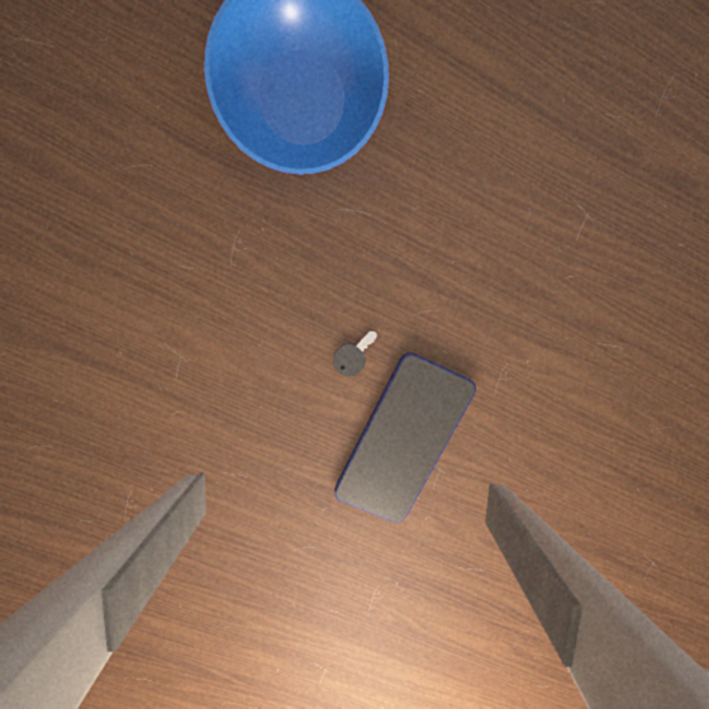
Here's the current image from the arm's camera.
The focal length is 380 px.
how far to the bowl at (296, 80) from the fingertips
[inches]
roughly 11.4 inches
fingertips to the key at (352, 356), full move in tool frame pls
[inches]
right 0.0 inches, up 0.1 inches, forward 8.3 inches
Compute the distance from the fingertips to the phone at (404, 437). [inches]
roughly 8.9 inches
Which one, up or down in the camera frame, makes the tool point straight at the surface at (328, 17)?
up
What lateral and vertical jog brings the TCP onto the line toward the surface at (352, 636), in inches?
right 0.0 inches, down 11.3 inches
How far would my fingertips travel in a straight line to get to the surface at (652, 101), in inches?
roughly 14.7 inches
